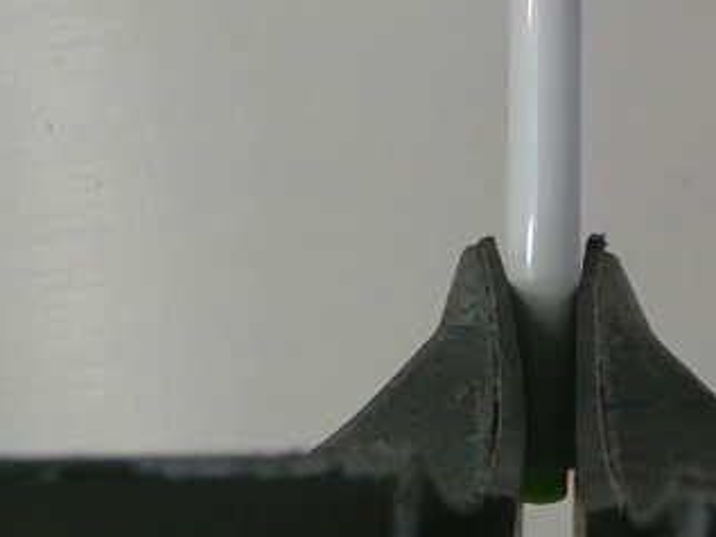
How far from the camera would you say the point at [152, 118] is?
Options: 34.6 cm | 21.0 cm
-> 34.6 cm
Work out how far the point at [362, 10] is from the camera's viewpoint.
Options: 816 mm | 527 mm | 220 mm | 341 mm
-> 341 mm
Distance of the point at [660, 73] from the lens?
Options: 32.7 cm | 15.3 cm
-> 32.7 cm
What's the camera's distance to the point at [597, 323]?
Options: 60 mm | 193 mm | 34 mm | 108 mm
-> 108 mm
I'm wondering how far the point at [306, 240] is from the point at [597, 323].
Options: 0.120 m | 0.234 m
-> 0.234 m
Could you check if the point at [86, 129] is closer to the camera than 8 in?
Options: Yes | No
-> No
